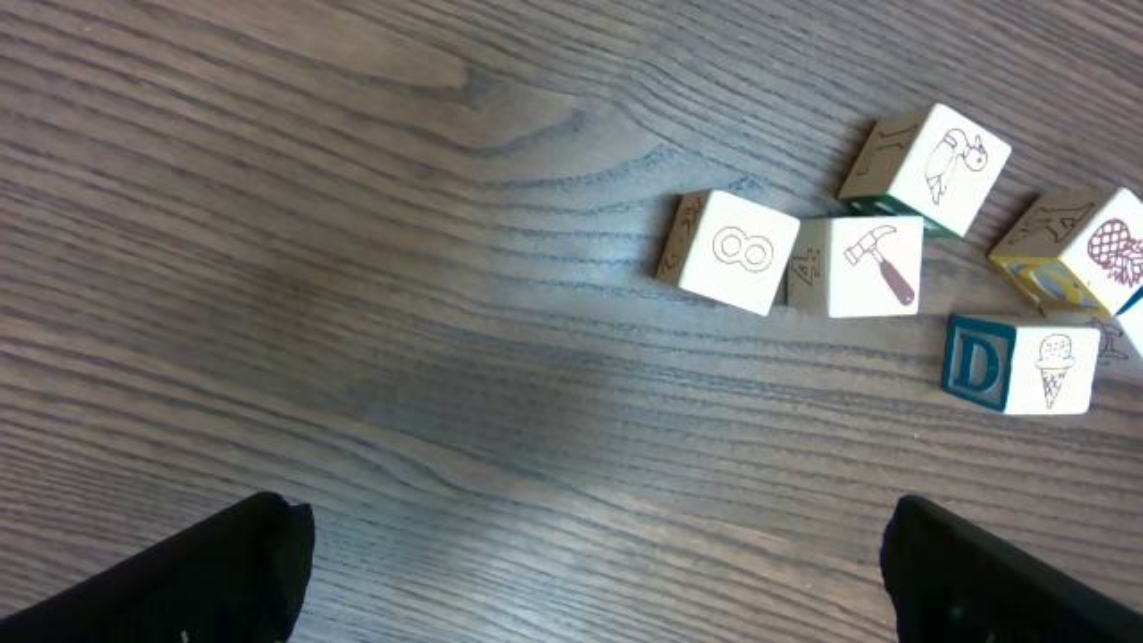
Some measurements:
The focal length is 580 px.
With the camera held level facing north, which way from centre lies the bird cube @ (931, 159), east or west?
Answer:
east
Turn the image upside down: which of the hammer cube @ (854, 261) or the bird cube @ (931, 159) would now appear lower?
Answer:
the bird cube
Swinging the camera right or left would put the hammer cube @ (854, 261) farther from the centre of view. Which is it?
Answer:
left
